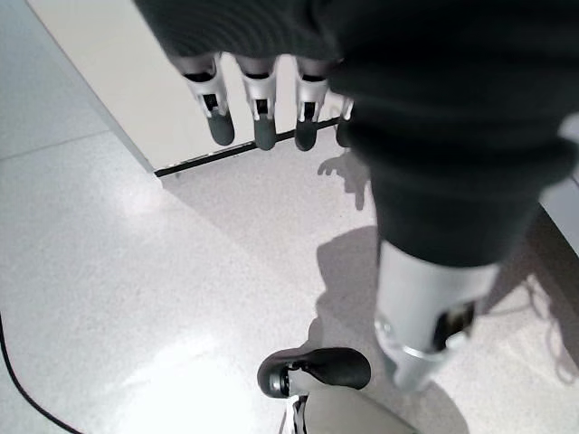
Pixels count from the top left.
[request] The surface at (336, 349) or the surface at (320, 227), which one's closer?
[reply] The surface at (336, 349).
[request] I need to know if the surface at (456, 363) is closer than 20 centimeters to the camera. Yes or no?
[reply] No.
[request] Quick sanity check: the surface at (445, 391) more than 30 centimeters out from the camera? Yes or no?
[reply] Yes.
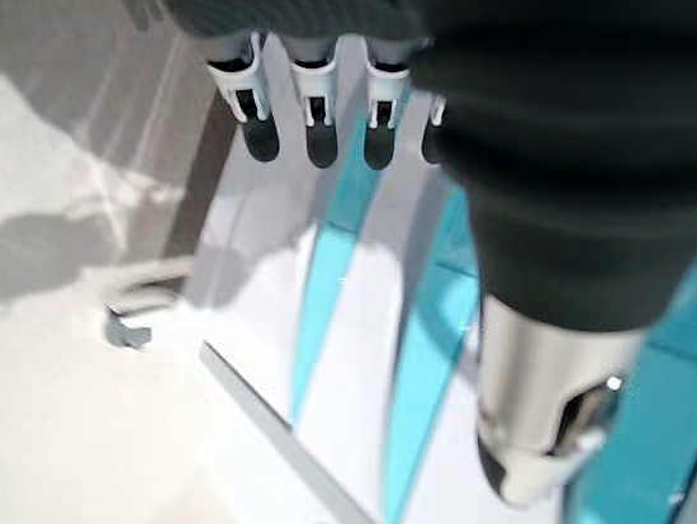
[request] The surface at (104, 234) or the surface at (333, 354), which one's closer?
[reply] The surface at (333, 354).
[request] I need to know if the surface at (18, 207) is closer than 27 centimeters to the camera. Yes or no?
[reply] No.
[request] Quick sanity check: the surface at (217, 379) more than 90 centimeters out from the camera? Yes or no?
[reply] No.
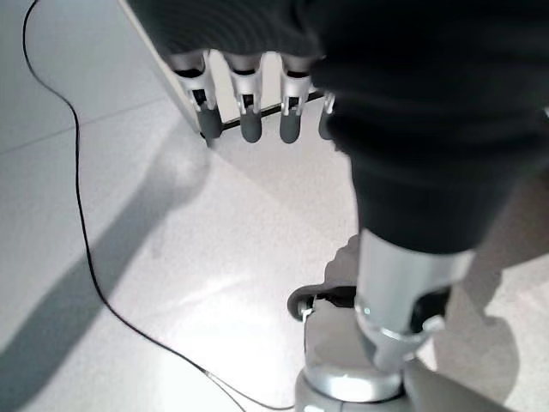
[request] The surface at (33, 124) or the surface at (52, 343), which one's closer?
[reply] The surface at (52, 343).
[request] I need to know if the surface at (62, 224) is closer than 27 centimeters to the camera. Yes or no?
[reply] No.
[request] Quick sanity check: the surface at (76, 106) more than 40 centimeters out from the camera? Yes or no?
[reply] Yes.
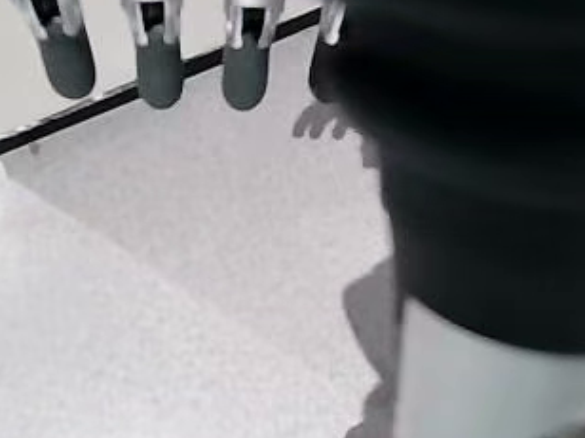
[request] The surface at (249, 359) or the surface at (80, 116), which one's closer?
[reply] The surface at (249, 359).
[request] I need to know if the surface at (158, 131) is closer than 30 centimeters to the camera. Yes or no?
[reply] No.
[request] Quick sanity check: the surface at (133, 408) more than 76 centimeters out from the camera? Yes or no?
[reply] No.
